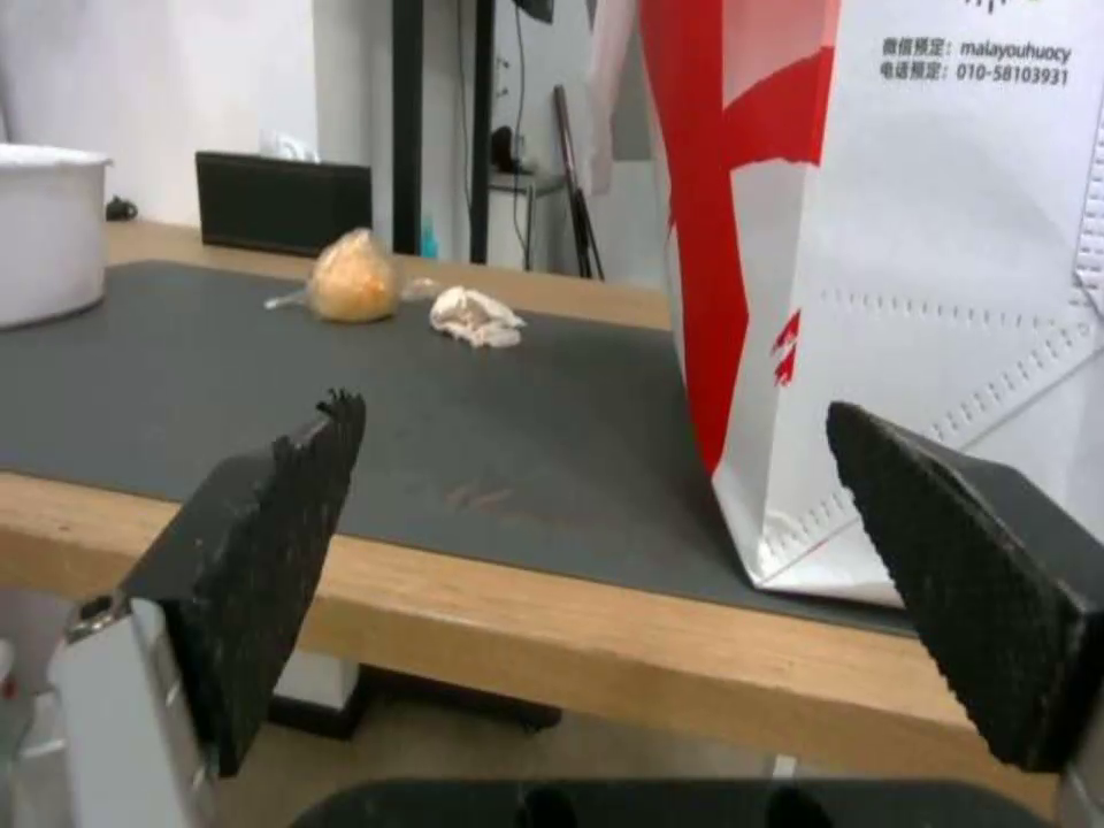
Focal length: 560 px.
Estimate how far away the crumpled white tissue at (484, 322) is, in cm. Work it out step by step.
Physical size ≈ 8.4 cm
Opposite edges: (435, 301), (520, 338)
Size in the image = √((520 - 435)² + (338 - 301)²) = 93 px
Depth = focal length · physical size / size in the image = 560 · 8.4 / 93 = 50.6 cm
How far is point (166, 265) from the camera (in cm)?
64.8
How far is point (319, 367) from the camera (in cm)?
41.5
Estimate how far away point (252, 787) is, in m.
1.078
